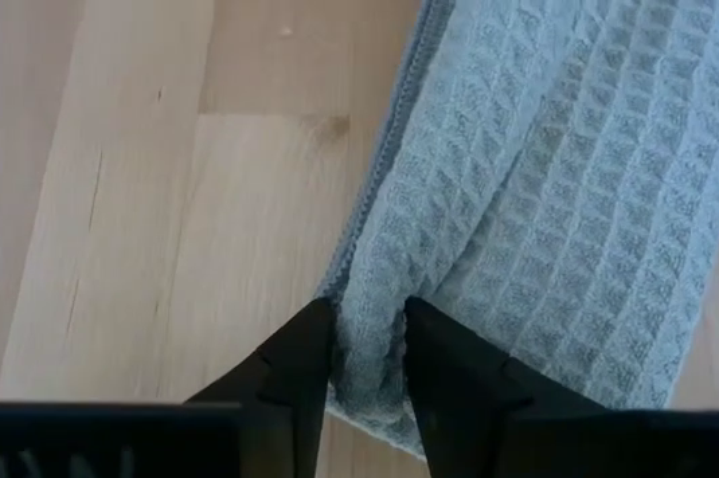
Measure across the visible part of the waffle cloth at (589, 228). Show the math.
Actual span ≈ 8.3 cm
Edge pixels: (374, 164), (711, 265)
Apparent span = √((711 - 374)² + (265 - 164)²) = 352 px
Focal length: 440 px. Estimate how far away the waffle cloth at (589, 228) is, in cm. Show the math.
Depth = focal length × actual span / apparent span = 440 × 8.3 / 352 = 10.4 cm
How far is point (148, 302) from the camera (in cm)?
11.2
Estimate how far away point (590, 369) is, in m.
0.097
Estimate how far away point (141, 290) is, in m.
0.113
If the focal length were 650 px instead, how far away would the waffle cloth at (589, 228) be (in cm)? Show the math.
Depth = focal length × actual span / apparent span = 650 × 8.3 / 352 = 15.3 cm
